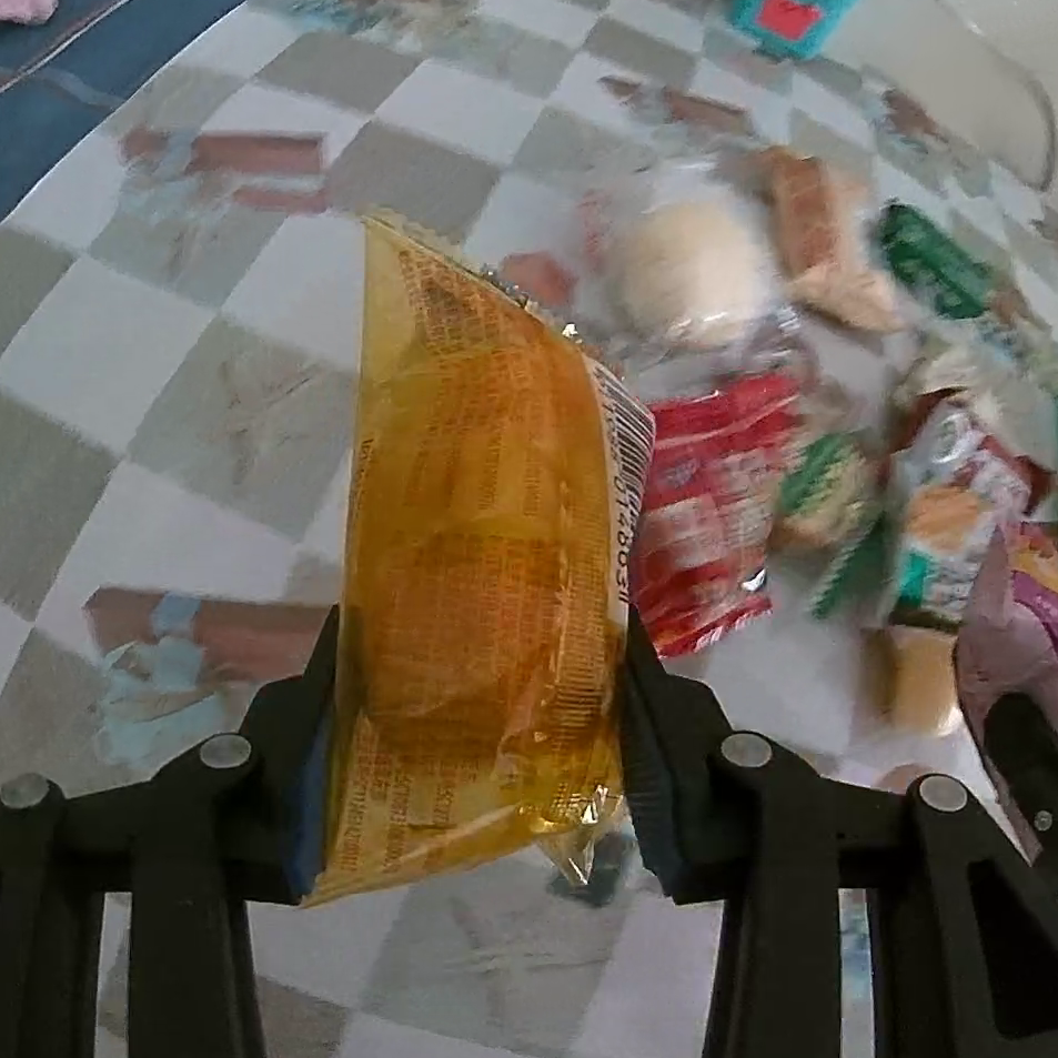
Query: For an observer way out past the yellow packet seen at [501, 450] and the red snack packet seen at [723, 545], facing the camera, which would be the background object, the red snack packet seen at [723, 545] or the yellow packet seen at [501, 450]?
A. the red snack packet
B. the yellow packet
Result: B. the yellow packet
Query: Is a rightward move in the image the correct choice for getting from the yellow packet seen at [501, 450] to the red snack packet seen at [723, 545]?
A. yes
B. no
Result: A. yes
Query: If the yellow packet seen at [501, 450] were slid straight toward the red snack packet seen at [723, 545], would it move right or left across the image?
A. right
B. left
Result: A. right
Query: Would it be a mistake to say the yellow packet seen at [501, 450] is farther from the camera than the red snack packet seen at [723, 545]?
A. no
B. yes
Result: B. yes
